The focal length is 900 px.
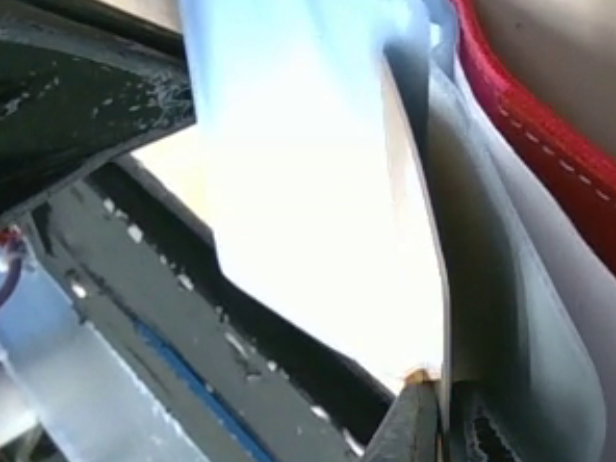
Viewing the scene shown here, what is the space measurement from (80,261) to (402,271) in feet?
0.89

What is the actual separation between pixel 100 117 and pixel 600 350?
0.397 feet

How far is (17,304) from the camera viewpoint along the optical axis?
0.66 m

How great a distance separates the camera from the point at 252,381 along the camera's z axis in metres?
0.30

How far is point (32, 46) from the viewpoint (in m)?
0.18

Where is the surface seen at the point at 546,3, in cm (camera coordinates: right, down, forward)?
(3.1, -2.9, 11.4)

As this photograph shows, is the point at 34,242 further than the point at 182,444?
Yes

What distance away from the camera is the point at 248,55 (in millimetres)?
169

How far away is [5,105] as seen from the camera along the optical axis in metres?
0.18

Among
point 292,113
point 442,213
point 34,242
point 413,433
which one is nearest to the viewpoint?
point 413,433

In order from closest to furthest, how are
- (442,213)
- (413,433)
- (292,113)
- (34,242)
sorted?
(413,433) < (442,213) < (292,113) < (34,242)

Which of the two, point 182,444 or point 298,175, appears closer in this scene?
point 298,175

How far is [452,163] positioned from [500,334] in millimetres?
27

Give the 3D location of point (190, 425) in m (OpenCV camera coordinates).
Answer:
(-0.047, 0.081, 0.386)

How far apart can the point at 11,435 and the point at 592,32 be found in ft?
3.25

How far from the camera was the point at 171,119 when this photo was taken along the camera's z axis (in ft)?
0.67

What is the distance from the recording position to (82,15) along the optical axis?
0.620ft

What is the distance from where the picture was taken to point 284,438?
0.30 meters

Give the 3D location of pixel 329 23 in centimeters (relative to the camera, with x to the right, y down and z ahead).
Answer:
(0.4, -3.3, 14.7)

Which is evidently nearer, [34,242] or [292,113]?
[292,113]

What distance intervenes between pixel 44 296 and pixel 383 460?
0.46 metres

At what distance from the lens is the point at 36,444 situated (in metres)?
3.12
